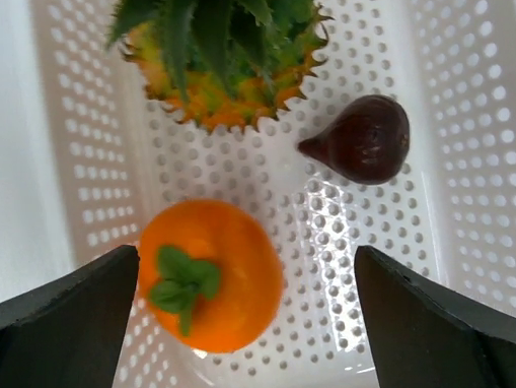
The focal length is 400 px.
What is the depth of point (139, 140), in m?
0.259
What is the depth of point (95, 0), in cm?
22.8
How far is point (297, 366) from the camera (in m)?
0.265
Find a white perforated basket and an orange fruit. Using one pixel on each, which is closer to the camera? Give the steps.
White perforated basket: at (428, 33), depth ≈ 24.9 cm
Orange fruit: at (211, 267), depth ≈ 19.0 cm
Depths: 19.0 < 24.9
Closer: orange fruit
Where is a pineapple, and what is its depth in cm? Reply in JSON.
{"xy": [218, 27], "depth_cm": 10.7}
